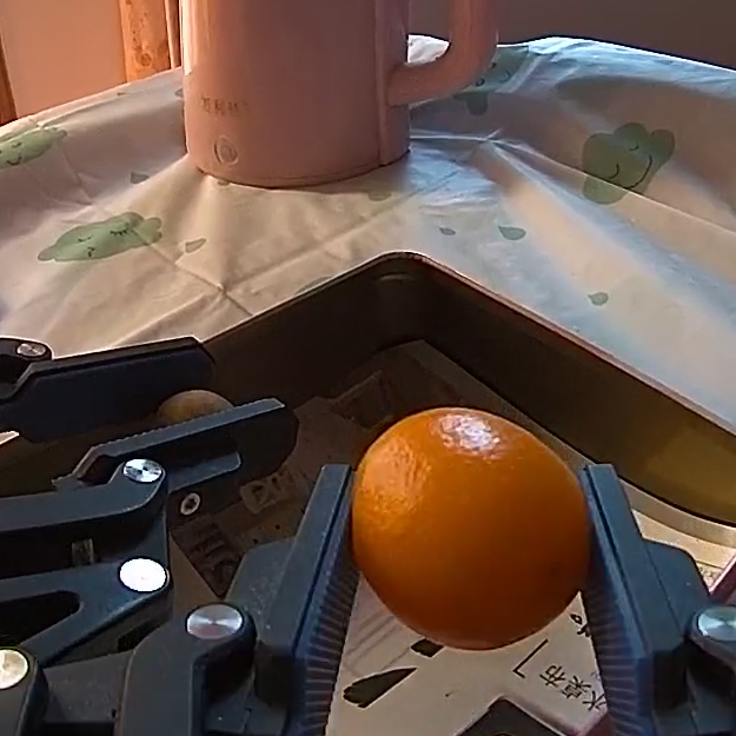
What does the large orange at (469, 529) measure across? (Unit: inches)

Around 1.4 in.

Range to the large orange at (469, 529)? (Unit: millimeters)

Around 96 mm.

